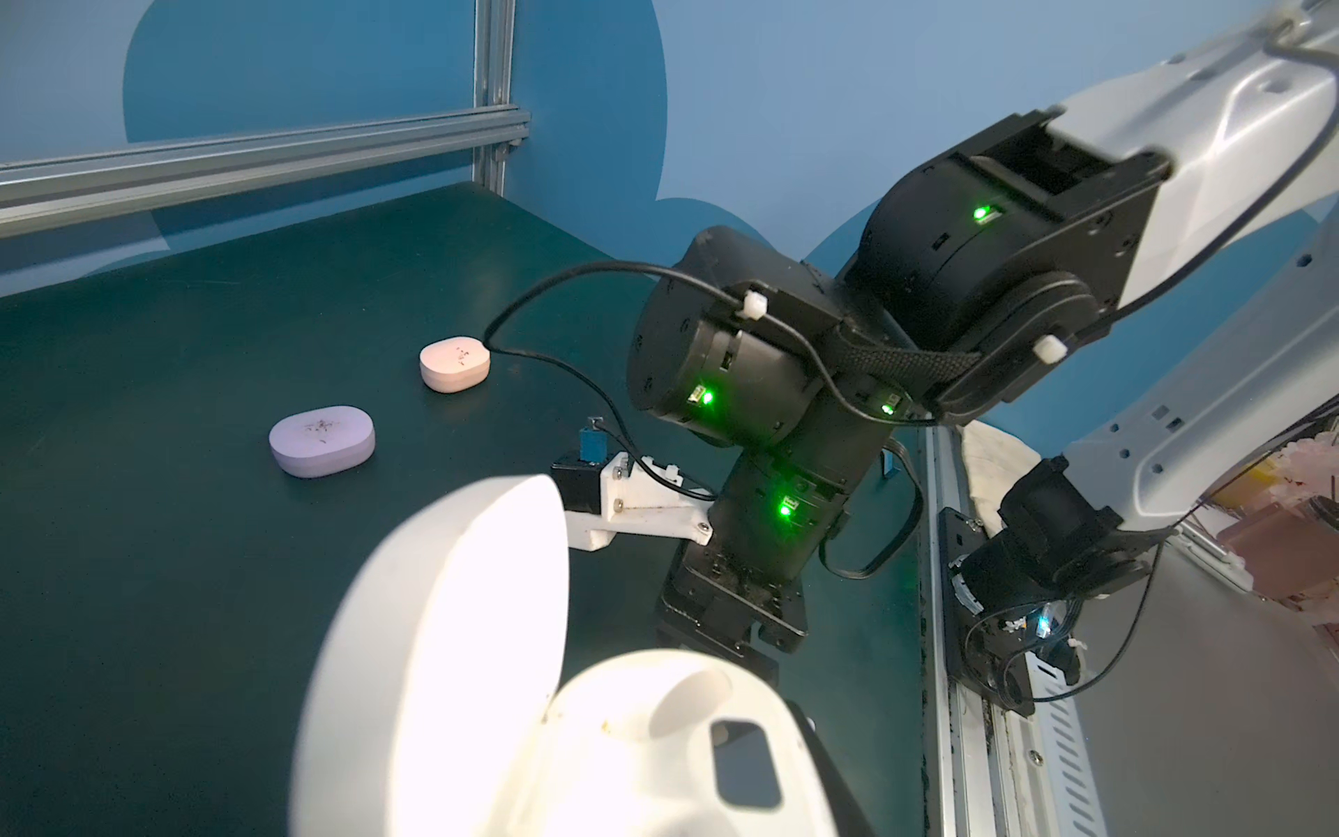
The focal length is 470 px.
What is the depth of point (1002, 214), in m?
0.17
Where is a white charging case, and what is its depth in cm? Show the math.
Pixel: (323, 440)
Opposite edges: (315, 410), (331, 473)
Size in the image = √((331 − 315)² + (473 − 410)²) = 65 px
Real size ≈ 4.2 cm
Distance = focal length × real size / size in the image = 470 × 4.2 / 65 = 30.4 cm
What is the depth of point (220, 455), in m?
0.31
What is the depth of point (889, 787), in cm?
30.8
